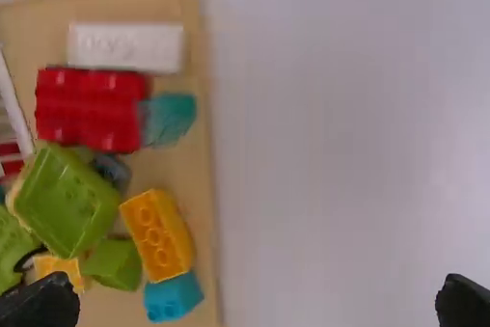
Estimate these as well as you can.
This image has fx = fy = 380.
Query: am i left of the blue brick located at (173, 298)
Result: No
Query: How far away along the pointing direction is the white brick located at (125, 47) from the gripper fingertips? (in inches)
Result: The white brick located at (125, 47): 8.2 inches.
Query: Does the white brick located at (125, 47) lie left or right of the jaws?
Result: Easy: left.
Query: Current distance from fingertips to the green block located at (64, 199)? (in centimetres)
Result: I'd put it at 23.7 centimetres.
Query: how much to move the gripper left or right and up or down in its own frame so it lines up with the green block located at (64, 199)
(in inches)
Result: Aligning the claw with the green block located at (64, 199) in the end effector's frame takes 5.7 inches to the left and 3.2 inches down.
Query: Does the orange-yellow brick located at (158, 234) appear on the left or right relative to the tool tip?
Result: The orange-yellow brick located at (158, 234)? left.
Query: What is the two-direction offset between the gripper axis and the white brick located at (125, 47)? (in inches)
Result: The alignment correction needed for the white brick located at (125, 47) in gripper coordinates is 3.6 inches to the left and 1.0 inches up.
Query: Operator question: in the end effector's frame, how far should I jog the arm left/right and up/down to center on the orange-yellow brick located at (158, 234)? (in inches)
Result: The gripper should go 2.7 inches to the left and 3.8 inches down.
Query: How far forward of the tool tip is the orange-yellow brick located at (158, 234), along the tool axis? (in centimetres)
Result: 14.8 centimetres in the pointing direction.
